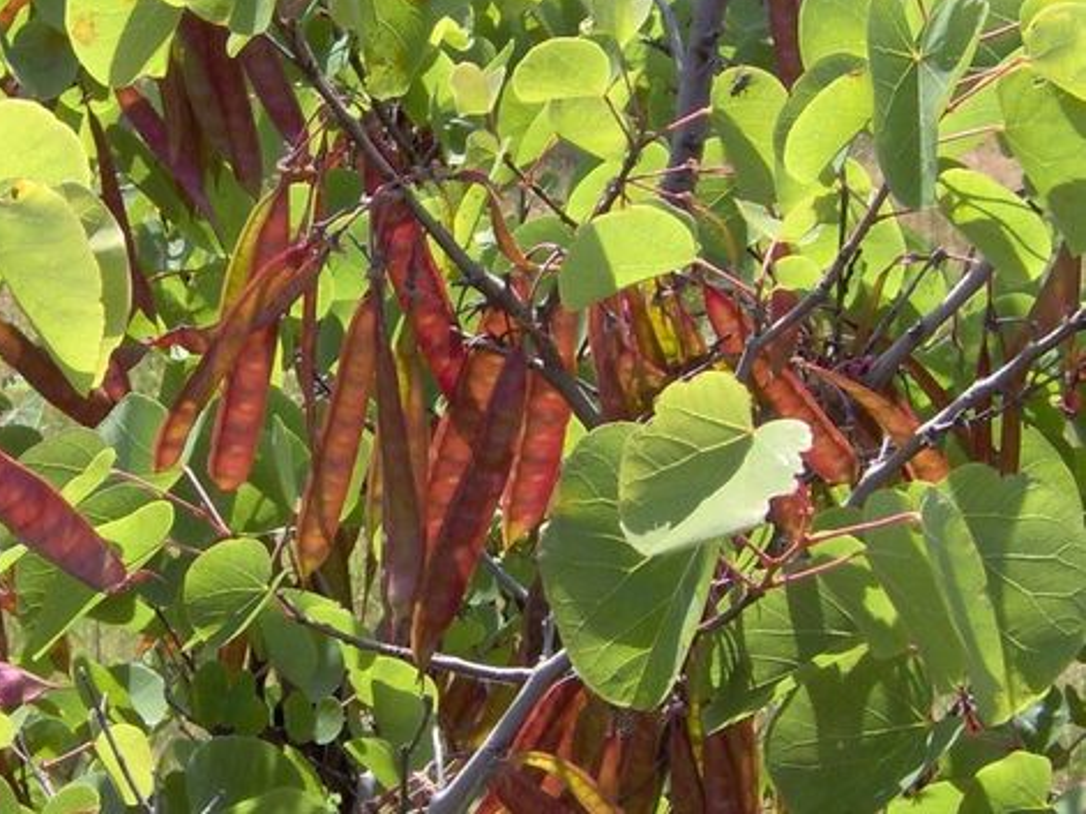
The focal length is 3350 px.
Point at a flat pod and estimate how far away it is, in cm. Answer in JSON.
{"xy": [337, 441], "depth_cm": 83.8}
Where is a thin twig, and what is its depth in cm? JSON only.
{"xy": [409, 653], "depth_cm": 92.9}
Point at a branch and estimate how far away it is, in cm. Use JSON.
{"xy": [443, 236], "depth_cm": 81.1}
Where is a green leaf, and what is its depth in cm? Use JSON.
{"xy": [616, 582], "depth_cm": 78.7}
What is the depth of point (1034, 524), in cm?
79.7
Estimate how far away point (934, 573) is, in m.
0.757
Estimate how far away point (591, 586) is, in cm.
78.9
